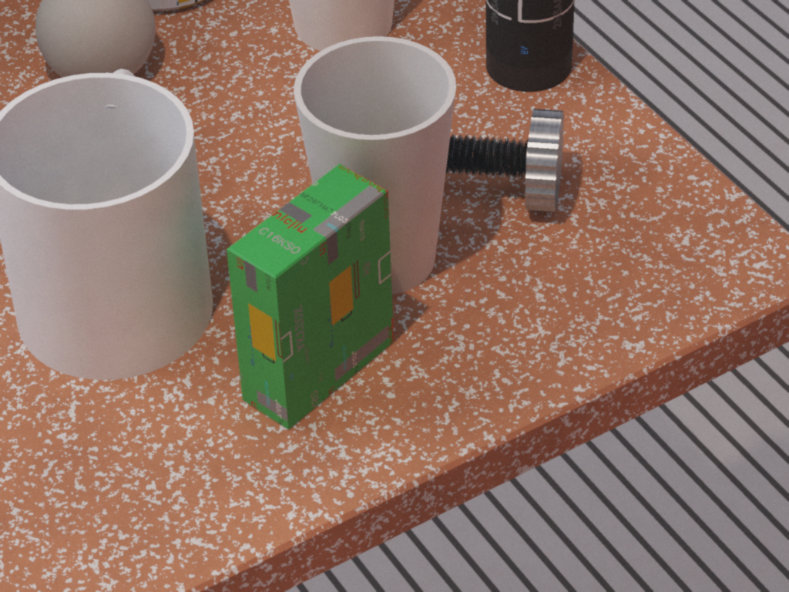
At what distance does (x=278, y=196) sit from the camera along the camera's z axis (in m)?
1.118

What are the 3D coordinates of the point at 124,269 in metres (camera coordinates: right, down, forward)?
(-0.115, -0.011, 0.989)

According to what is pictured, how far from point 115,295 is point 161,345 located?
41 mm

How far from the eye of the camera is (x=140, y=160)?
1.054m

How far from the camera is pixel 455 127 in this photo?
1.151 m

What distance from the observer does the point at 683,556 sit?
6.668 feet

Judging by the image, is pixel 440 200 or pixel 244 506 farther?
pixel 440 200

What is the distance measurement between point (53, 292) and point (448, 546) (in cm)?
108.7

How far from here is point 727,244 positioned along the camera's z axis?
42.73 inches

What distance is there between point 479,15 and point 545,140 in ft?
0.531

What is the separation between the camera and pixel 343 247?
0.974 metres

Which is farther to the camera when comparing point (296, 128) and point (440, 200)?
point (296, 128)

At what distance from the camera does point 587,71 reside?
1.180 m

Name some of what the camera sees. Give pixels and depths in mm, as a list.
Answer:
- mug (110,255): 982 mm
- box (312,294): 972 mm

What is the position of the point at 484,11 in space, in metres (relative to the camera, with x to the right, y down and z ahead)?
(0.047, -0.149, 1.218)

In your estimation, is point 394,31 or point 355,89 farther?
point 394,31

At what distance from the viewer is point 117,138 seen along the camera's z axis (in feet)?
3.438

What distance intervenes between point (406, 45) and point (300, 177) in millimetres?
120
